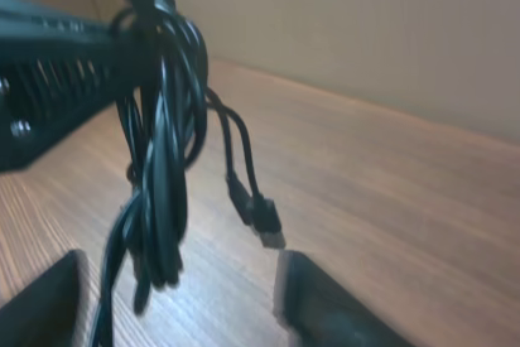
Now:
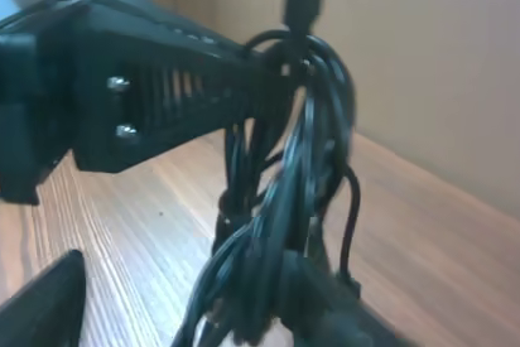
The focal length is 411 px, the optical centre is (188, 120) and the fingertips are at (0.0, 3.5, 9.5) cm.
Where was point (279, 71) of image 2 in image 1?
[144, 41]
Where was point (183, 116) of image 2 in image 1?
[73, 102]
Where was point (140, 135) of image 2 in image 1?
[36, 129]
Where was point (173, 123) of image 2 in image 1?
[65, 110]
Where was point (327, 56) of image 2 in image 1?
[174, 19]
